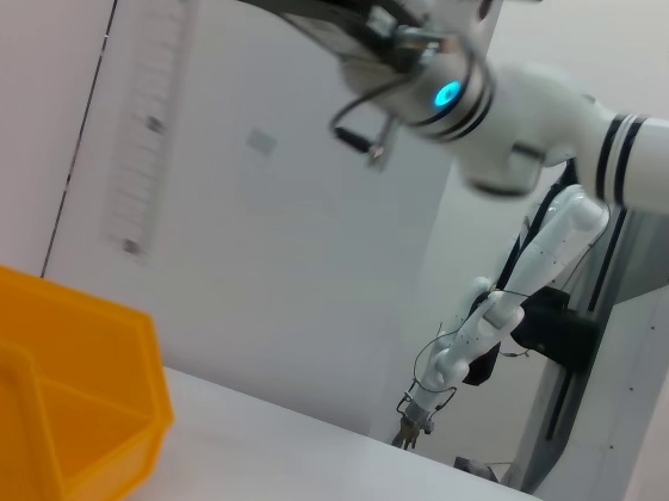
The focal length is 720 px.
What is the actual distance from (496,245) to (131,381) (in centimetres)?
206.5

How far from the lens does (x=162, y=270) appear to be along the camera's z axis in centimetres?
78.3

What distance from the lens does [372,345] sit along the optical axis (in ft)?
2.538

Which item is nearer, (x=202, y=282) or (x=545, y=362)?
(x=202, y=282)

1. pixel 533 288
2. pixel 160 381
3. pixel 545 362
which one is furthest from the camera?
pixel 545 362

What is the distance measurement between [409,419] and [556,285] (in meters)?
0.525

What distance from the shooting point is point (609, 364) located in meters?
1.876

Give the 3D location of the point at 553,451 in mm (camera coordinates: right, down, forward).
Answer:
(571, 525, 1929)

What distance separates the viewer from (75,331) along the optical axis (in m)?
0.464

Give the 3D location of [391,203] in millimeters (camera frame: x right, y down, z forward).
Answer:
(60, -49, 760)

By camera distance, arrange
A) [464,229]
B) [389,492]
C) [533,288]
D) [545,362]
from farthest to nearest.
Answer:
[464,229] > [545,362] > [533,288] > [389,492]

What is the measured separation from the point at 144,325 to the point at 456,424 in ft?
6.528

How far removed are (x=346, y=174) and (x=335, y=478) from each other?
1.014 feet

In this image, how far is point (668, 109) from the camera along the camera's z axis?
92.55 inches

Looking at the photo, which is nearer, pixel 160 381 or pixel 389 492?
pixel 160 381

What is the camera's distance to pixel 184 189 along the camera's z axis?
2.540 ft

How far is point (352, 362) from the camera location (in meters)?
0.776

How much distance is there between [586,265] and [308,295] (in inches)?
54.01

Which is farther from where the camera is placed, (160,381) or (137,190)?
(137,190)

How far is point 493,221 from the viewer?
241.2 centimetres

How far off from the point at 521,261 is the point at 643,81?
918 millimetres

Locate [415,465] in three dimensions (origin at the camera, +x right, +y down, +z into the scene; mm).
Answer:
(77, 206, 702)

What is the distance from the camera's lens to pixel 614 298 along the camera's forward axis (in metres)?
1.874
